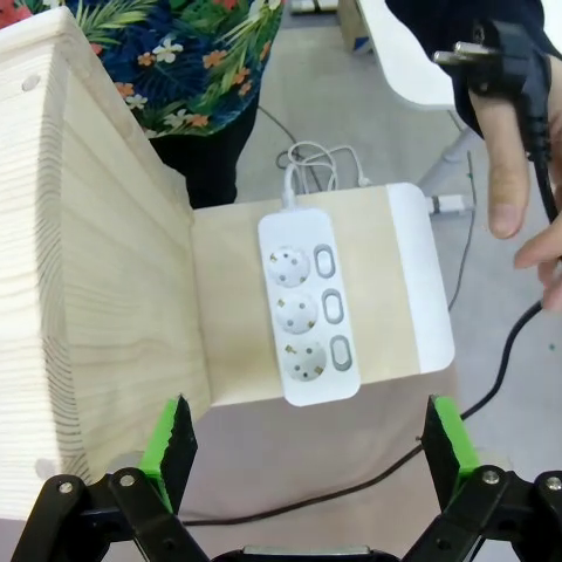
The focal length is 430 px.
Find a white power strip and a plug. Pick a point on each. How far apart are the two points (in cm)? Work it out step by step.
White power strip: pixel (316, 357), depth ≈ 36.9 cm
Plug: pixel (519, 67), depth ≈ 16.2 cm
Difference in the image plane ≈ 18.6 cm
Depth difference = 36.9 - 16.2 = 20.7 cm
Straight-line distance = sqrt(difference in the image plane^2 + depth difference^2) = sqrt(18.6^2 + 20.7^2) = 27.8 cm
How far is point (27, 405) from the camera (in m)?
0.115
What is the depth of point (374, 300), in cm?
41.9
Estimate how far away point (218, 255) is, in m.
0.420
